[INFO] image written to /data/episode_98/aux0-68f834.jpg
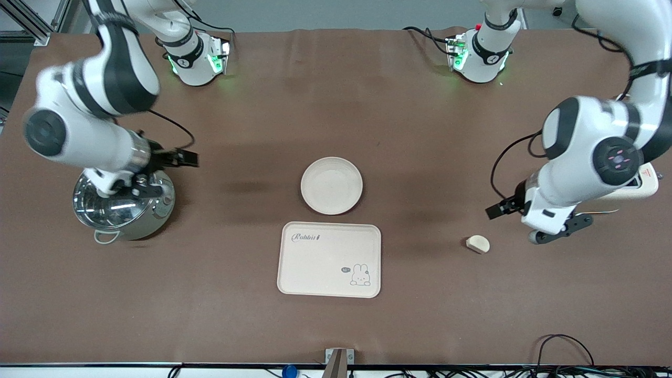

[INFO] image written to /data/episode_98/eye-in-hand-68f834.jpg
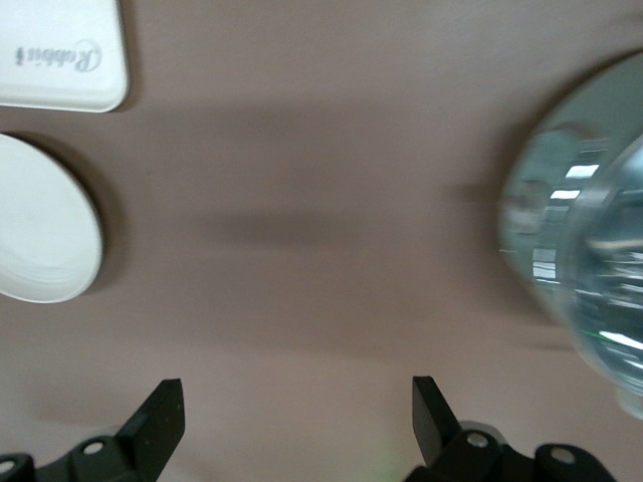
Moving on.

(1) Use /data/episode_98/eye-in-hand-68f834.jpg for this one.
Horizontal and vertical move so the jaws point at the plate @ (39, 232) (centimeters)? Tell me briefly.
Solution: Roughly 31.5 centimetres left and 3.8 centimetres up.
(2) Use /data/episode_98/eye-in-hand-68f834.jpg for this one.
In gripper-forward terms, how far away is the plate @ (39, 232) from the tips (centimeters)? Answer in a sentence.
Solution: It's 29.1 centimetres.
